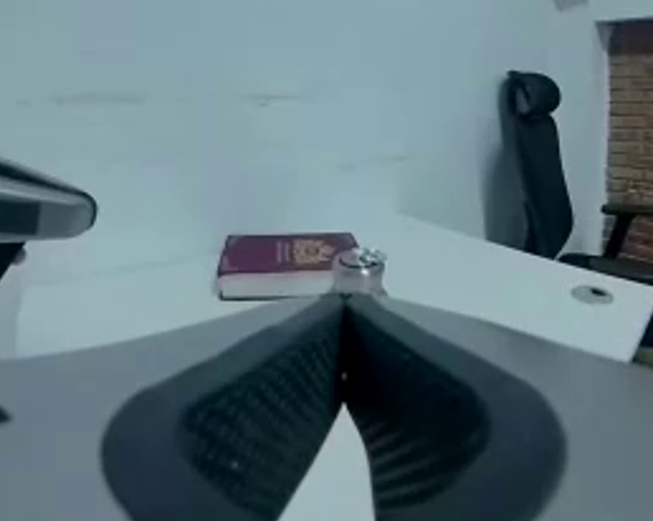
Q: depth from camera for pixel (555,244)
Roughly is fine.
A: ~1282mm
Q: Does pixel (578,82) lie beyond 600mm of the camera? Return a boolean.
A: True
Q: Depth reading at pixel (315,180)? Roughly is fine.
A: ~815mm
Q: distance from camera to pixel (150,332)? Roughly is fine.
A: ~505mm
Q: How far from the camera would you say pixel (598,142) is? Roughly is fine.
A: ~1514mm
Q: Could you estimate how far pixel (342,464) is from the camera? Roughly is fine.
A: ~346mm
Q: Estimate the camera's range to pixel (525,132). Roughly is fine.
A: ~1094mm
